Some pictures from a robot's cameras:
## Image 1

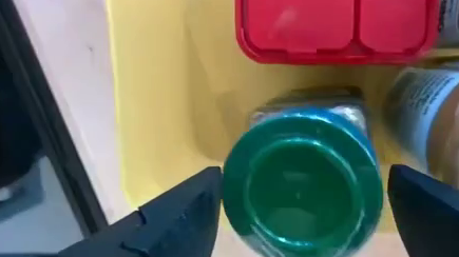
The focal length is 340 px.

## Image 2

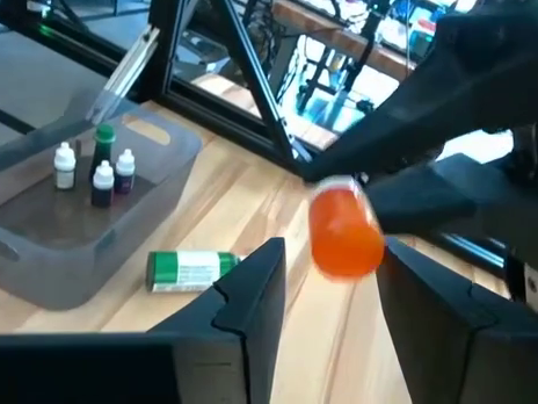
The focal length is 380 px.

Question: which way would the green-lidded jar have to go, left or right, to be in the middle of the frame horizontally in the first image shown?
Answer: Left

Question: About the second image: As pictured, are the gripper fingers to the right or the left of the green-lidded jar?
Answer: Right

